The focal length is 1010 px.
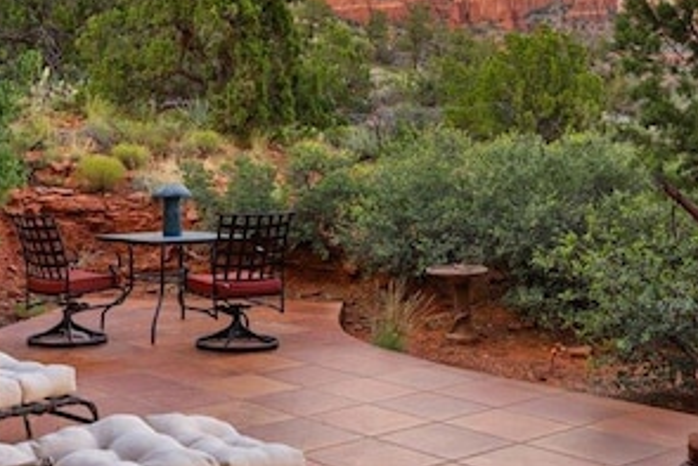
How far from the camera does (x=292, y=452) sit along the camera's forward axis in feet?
10.4

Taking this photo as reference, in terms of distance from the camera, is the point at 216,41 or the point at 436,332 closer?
the point at 436,332

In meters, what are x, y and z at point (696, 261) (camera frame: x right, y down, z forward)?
(2.15, 0.17, 6.78)

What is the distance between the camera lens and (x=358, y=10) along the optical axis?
51.0m

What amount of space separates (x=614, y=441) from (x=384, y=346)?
7.83 ft

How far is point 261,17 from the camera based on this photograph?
15.3 meters

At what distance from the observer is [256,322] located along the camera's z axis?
764 cm

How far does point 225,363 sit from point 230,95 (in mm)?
8777

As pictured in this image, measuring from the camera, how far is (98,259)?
1014cm

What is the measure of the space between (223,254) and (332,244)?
10.0 feet

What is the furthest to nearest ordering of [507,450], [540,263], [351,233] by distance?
[351,233] → [540,263] → [507,450]

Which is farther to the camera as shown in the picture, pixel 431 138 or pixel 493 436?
pixel 431 138

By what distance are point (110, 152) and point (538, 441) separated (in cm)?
847

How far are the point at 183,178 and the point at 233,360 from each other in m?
4.50

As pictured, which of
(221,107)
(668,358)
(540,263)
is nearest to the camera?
(668,358)

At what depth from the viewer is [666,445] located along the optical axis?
4.85m

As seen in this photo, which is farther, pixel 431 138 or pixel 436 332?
pixel 431 138

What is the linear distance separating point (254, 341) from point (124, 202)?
4462mm

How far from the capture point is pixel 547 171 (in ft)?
28.6

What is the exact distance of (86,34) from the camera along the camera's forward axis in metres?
13.5

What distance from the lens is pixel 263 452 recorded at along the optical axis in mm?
3146

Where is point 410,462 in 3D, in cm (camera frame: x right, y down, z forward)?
(24, 96, 438)

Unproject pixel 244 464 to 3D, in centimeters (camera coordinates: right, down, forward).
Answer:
(-32, 70, 306)
